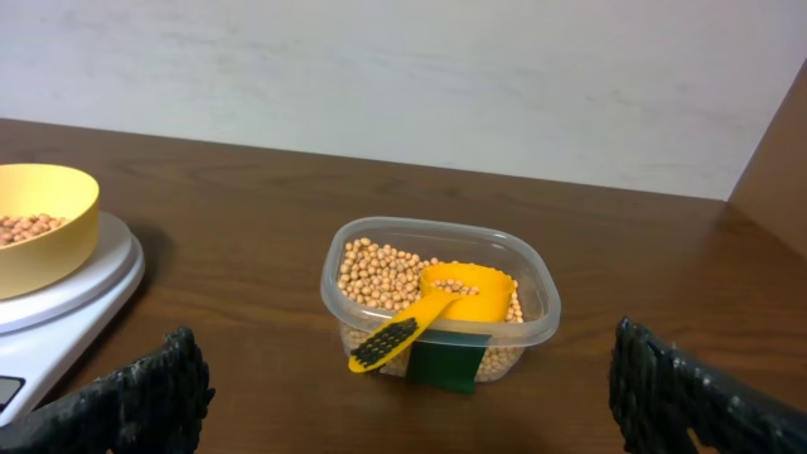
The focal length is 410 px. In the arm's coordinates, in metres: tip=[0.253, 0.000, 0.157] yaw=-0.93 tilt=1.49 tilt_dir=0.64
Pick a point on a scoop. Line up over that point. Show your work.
Scoop: at (469, 308)
Going straight down, the gripper lands: below the picture
Gap right in the picture ≈ 0.053 m
Gap up in the picture ≈ 0.139 m
Picture right, in the arm's axes = (cos(yaw), sin(yaw)) = (cos(-0.93), sin(-0.93)) = (0.598, -0.802)
Picture up, in the arm's axes = (-sin(yaw), cos(yaw)) = (0.802, 0.598)
Move = gap right · picture right + gap up · picture up = 0.053 · (0.598, -0.802) + 0.139 · (0.802, 0.598) = (0.143, 0.041) m
Target = tip + move = (0.253, 0.000) + (0.143, 0.041) = (0.396, 0.041) m
Length of the move = √(0.143² + 0.041²) = 0.149 m
Lined up before moving (within 0.02 m)? 0.149 ≥ 0.02, so no
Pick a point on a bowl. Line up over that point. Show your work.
Bowl: at (43, 188)
Going straight down, the gripper lands: below the picture
Gap right in the picture ≈ -0.268 m
Gap up in the picture ≈ 0.215 m
Picture right, in the arm's axes = (cos(yaw), sin(yaw)) = (cos(-0.93), sin(-0.93)) = (0.598, -0.802)
Picture up, in the arm's axes = (-sin(yaw), cos(yaw)) = (0.802, 0.598)
Move = gap right · picture right + gap up · picture up = -0.268 · (0.598, -0.802) + 0.215 · (0.802, 0.598) = (0.012, 0.344) m
Target = tip + move = (0.253, 0.000) + (0.012, 0.344) = (0.265, 0.344) m
Length of the move = √(0.012² + 0.344²) = 0.344 m
Lined up before moving (within 0.02 m)? 0.344 ≥ 0.02, so no
